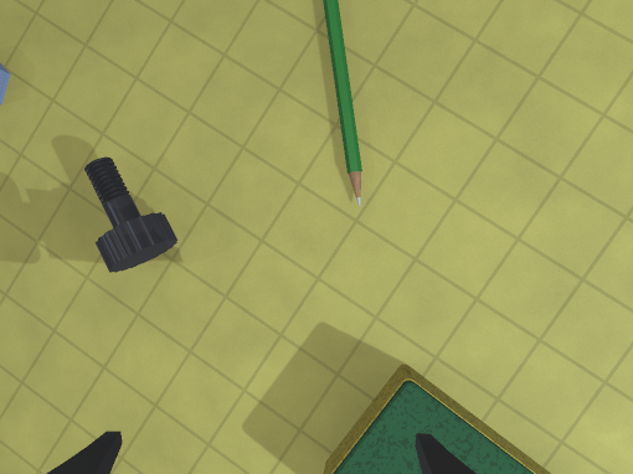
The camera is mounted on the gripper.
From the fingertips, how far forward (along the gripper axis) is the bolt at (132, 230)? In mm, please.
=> 98 millimeters from the fingertips.
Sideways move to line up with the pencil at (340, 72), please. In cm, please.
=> Maybe 3.2 centimeters to the right.
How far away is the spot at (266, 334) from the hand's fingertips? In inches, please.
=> 4.2 inches, roughly.
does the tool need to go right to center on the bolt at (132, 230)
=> no
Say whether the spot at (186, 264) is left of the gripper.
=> yes
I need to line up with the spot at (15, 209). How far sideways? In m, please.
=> Just about 0.159 meters to the left.
